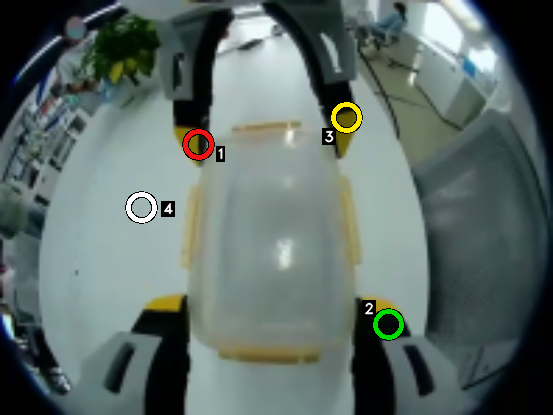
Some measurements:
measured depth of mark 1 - 123 millimetres
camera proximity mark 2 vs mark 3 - mark 2
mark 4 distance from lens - 215 millimetres
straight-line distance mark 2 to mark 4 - 297 millimetres
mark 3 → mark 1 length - 108 millimetres
